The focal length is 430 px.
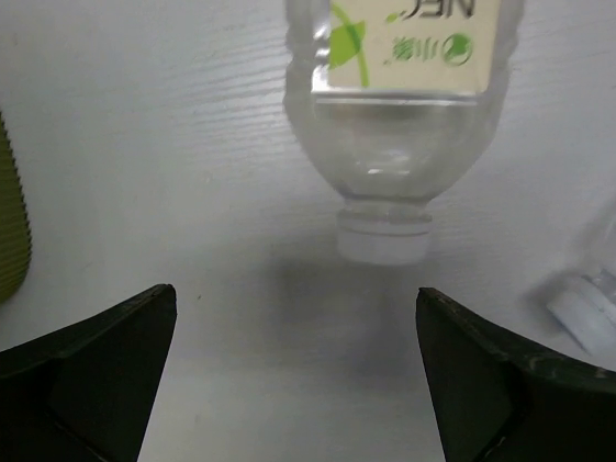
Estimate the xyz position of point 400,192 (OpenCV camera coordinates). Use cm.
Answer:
(3.5, -1.4, 16.4)

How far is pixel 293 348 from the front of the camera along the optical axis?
0.25m

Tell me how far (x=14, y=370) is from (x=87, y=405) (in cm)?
2.2

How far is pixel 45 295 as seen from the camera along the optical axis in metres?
0.26

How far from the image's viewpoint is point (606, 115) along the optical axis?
0.20m

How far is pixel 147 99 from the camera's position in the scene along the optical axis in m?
0.23

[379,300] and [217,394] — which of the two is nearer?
[379,300]

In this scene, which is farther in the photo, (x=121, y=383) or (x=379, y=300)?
(x=379, y=300)

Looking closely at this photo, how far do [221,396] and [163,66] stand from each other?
0.19 meters

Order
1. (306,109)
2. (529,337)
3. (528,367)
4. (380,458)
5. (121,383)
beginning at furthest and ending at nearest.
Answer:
(380,458)
(529,337)
(306,109)
(121,383)
(528,367)

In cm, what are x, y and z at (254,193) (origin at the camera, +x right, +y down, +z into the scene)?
(-2.9, -2.0, 23.3)

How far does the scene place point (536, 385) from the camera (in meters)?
0.07

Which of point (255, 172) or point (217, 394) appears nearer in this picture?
point (255, 172)

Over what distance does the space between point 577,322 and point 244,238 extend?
169 mm

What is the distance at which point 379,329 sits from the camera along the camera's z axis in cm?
23.9

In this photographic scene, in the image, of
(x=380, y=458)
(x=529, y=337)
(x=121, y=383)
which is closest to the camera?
(x=121, y=383)

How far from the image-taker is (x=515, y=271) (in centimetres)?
22.4

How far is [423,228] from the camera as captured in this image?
6.90 inches

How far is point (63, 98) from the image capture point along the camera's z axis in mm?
236

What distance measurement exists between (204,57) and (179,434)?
225mm

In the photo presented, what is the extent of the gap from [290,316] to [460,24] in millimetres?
168

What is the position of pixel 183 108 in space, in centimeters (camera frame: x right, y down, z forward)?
(-6.5, -6.4, 22.8)

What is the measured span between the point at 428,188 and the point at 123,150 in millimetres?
166
